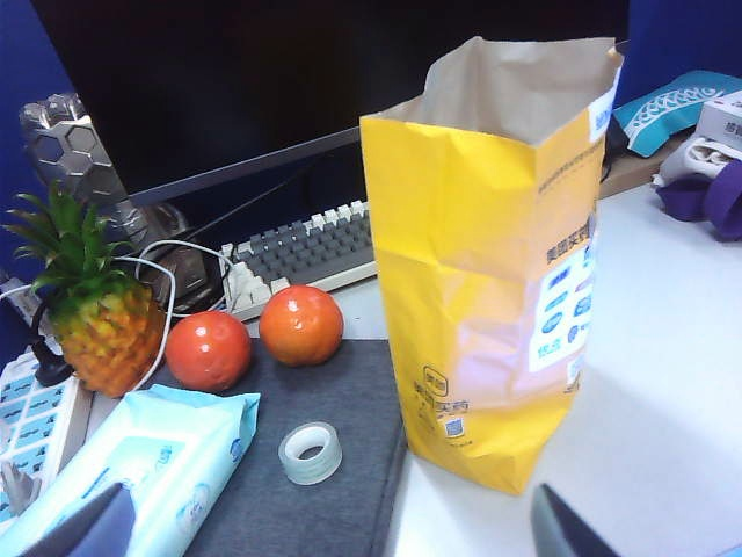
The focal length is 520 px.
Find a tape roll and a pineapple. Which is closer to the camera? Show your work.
Tape roll: pixel (311, 450), depth ≈ 41.9 cm
Pineapple: pixel (102, 317), depth ≈ 51.0 cm
Compare the depths: 41.9 < 51.0
Closer to the camera: tape roll
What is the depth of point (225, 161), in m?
0.559
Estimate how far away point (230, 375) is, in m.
0.487
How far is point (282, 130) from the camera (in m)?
0.562
